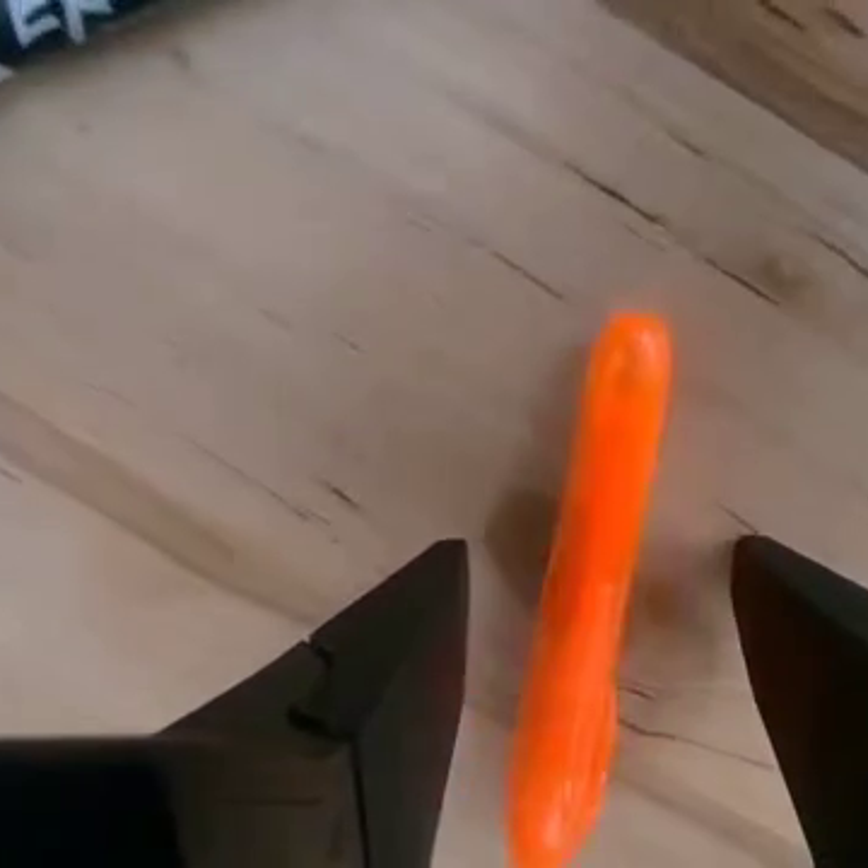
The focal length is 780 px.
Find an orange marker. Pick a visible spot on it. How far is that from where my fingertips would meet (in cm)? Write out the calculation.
Where the fingertips would meet: pixel (610, 567), depth ≈ 10.9 cm
Orange marker: pixel (591, 579), depth ≈ 10.4 cm
Ahead = object depth - fingertip depth = 10.4 - 10.9 = -0.5 cm
Right of the fingertips ≈ -0.3 cm
Down from the fingertips ≈ 0.1 cm
Total distance = √(ahead² + right² + down²) = √((-0.5)² + (-0.3)² + 0.1²) = 0.6 cm
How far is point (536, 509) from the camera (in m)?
0.112
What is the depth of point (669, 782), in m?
0.124
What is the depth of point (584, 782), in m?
0.110
